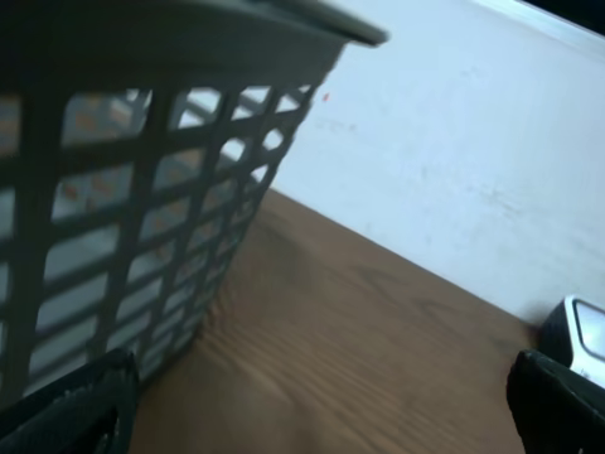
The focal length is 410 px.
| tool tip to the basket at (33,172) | 0.08 meters |
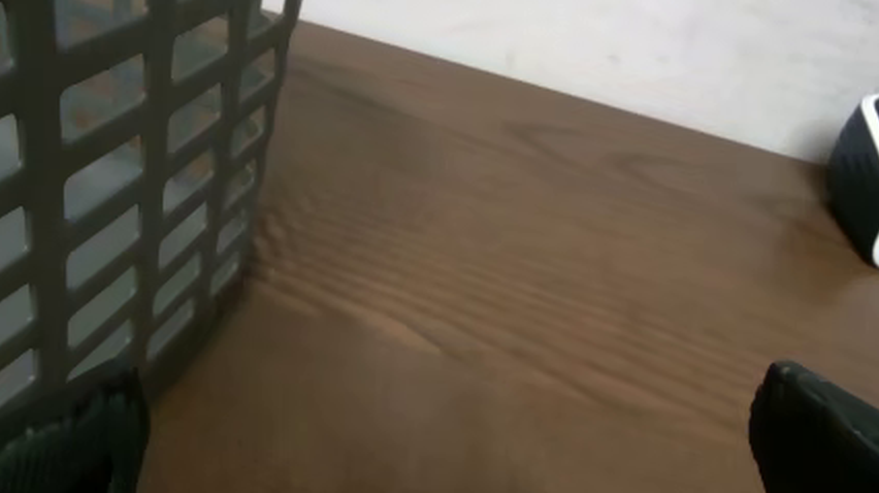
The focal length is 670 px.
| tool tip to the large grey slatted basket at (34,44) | 0.10 meters |
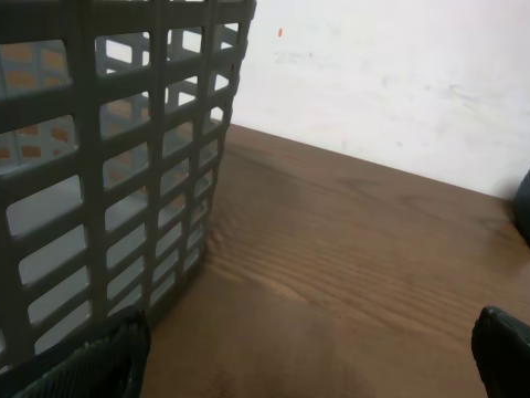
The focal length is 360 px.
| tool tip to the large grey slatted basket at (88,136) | 0.10 meters |
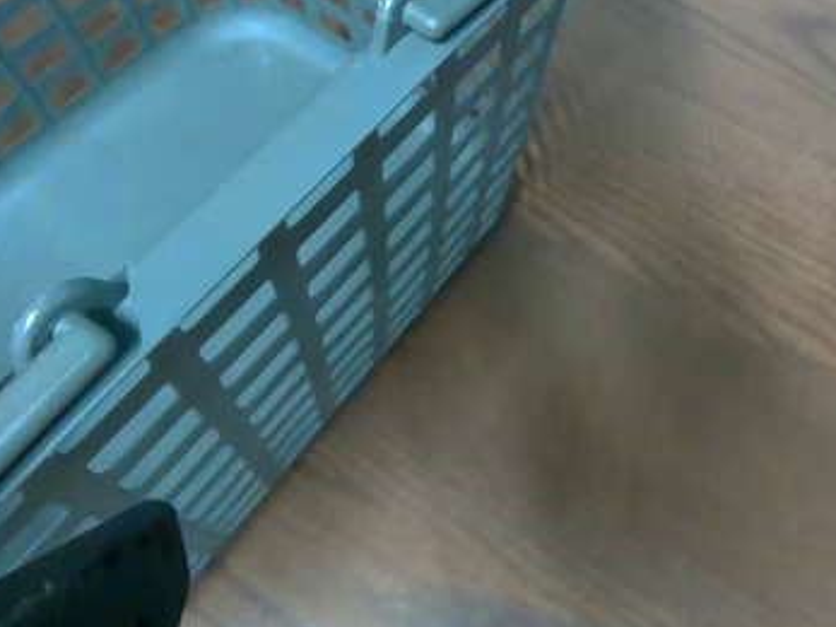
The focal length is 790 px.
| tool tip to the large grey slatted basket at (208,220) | 0.10 meters |
